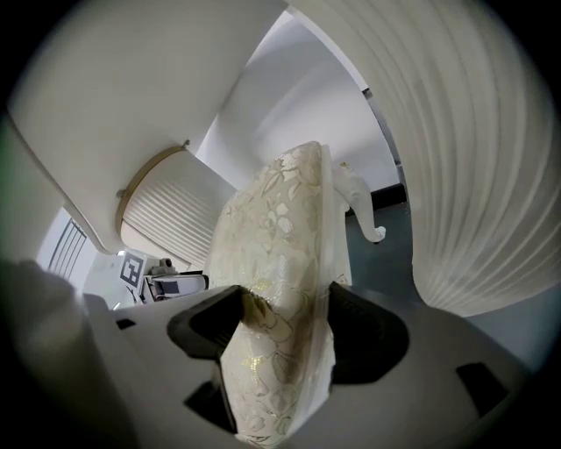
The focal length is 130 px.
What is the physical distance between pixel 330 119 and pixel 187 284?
54.8 cm

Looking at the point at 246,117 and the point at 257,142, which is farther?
the point at 257,142

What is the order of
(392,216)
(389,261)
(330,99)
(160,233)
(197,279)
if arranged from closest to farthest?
(197,279)
(160,233)
(330,99)
(389,261)
(392,216)

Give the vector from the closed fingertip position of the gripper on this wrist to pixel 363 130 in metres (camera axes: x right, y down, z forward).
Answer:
(0.269, -0.348, 0.242)

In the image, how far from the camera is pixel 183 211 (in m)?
0.273

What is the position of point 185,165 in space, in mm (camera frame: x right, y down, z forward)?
(-244, -135, 272)

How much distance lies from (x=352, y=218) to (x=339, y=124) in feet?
1.522

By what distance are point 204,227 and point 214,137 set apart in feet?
1.561

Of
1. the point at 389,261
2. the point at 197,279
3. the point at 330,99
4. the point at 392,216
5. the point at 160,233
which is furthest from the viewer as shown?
the point at 392,216

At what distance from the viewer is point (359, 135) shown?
0.369 metres

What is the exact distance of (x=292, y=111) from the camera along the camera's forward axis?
38.0 centimetres

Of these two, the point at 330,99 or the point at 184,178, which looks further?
the point at 330,99

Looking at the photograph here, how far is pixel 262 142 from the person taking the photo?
1.675 feet

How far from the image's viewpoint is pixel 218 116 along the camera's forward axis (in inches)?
16.91

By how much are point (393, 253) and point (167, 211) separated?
72.9cm

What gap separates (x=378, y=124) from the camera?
1.028 feet

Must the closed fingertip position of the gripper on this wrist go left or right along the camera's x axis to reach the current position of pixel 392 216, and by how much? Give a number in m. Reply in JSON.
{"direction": "right", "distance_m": 0.492}

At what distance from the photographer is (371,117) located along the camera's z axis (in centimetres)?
30.4

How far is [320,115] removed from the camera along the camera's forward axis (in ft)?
1.194

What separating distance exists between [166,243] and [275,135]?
521mm

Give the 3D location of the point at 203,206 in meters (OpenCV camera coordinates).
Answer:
(-0.198, -0.033, 0.301)

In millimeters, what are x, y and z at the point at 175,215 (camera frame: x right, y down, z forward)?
(-257, -11, 265)

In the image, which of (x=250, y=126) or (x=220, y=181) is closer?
(x=220, y=181)

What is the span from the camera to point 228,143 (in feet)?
1.757

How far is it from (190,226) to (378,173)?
2.164 ft

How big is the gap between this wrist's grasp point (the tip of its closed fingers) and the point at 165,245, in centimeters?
36.4

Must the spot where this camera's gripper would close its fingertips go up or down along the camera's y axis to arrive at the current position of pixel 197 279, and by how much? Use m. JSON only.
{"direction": "down", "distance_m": 0.025}
